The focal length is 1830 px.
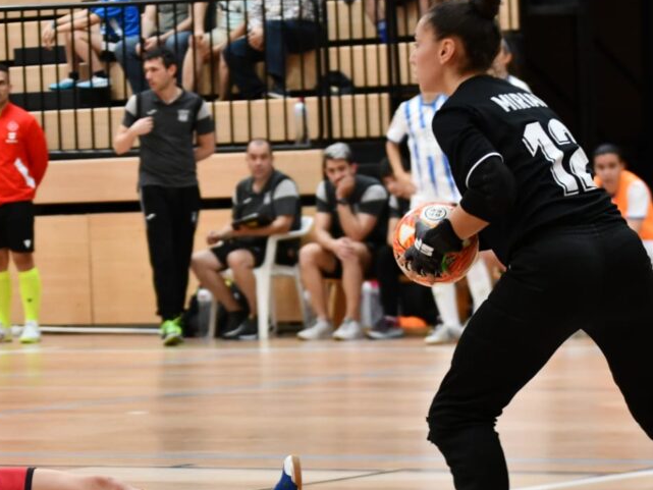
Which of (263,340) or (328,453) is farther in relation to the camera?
(263,340)

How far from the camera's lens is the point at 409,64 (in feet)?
54.6

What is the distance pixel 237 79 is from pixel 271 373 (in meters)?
6.27

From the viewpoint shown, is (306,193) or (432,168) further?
(306,193)

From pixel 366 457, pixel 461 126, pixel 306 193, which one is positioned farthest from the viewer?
pixel 306 193

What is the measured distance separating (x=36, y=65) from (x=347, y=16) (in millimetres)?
3588

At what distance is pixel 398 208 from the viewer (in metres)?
15.5

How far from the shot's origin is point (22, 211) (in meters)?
15.8

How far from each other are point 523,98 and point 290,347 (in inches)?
381

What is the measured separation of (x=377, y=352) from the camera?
1326 centimetres

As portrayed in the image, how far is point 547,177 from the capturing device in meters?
4.56

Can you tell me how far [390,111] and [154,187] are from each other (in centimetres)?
265

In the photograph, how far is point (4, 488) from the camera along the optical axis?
4.80 metres

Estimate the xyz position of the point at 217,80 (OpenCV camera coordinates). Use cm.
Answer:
(-108, -162, 1809)

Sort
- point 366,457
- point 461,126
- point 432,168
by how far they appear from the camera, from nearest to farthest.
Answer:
point 461,126 < point 366,457 < point 432,168

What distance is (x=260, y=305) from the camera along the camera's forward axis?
1557cm

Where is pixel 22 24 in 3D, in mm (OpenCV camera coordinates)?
(-2996, -2172, 18056)

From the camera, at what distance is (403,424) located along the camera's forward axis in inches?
331

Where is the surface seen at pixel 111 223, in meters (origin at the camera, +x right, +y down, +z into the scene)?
(-2.03, -0.20, 17.27)

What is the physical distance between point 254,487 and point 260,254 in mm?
9437

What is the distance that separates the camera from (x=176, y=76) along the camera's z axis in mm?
17375

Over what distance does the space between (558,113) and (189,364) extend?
8875 millimetres
